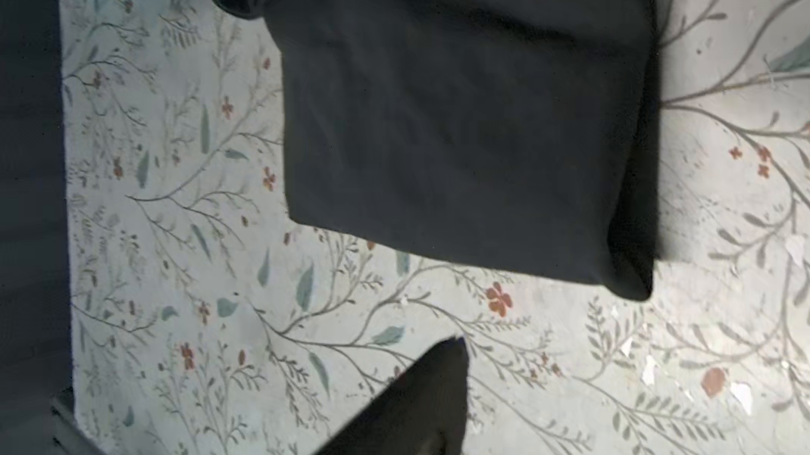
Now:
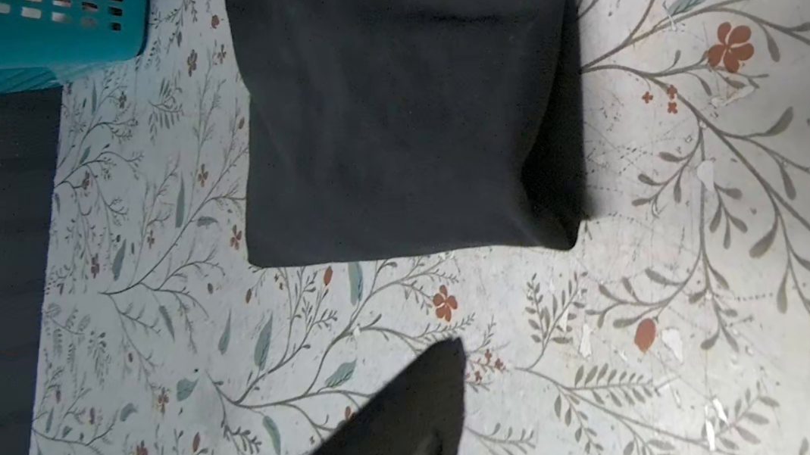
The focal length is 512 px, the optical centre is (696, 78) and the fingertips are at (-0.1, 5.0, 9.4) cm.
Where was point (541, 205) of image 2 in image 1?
[622, 261]
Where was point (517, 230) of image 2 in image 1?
[594, 280]
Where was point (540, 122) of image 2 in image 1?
[622, 176]
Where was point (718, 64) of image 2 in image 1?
out of view
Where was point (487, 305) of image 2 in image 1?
[545, 312]
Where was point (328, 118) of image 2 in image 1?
[376, 107]
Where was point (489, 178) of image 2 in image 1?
[569, 232]
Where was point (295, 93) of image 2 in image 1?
[337, 71]
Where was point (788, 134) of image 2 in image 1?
out of view
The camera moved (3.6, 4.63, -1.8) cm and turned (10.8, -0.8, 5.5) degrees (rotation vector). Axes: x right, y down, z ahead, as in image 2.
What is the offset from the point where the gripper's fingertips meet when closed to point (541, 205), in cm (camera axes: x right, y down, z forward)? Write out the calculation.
Same point in image 1: (622, 261)
Lens distortion: small
With the camera's turn undone = (622, 261) rotated by (-10.8, 0.8, -5.5) degrees = (647, 385)
Parallax in y = 385 - 205 = 180 px
Pixels from centre = 385 - 78 = 307 px
Depth = (focal length * move down - pixels from centre * move ahead) / parallax = (512 * 4.63 - 307 * (-1.8)) / 180 = (2370.56 - (-552.6)) / 180 = 2923.16 / 180 = 16.2 cm
Right of the camera ≈ -4.9 cm
Down from the camera ≈ 3.8 cm
From the fingertips = (right, down, depth) - fingertips = (-4.9, 3.8, 16.2) - (-0.1, 5.0, 9.4) = (-4.8, -1.2, 6.8) cm
Is that point where the fingertips would close? no
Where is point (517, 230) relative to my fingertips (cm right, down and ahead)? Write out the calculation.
Same point in image 1: (594, 280)
Lens distortion: small
With the camera's turn undone = (594, 280) rotated by (-10.8, 0.8, -5.5) degrees = (618, 411)
Parallax in y = 411 - 230 = 181 px
Pixels from centre = 411 - 78 = 333 px
Depth = (focal length * move down - pixels from centre * move ahead) / parallax = (512 * 4.63 - 333 * (-1.8)) / 181 = (2370.56 - (-599.4)) / 181 = 2969.96 / 181 = 16.4 cm
Right of the camera ≈ -5.7 cm
Down from the camera ≈ 4.6 cm
From the fingertips = (right, down, depth) - fingertips = (-5.7, 4.6, 16.4) - (-0.1, 5.0, 9.4) = (-5.6, -0.4, 7.0) cm
Is that point where the fingertips would close? no
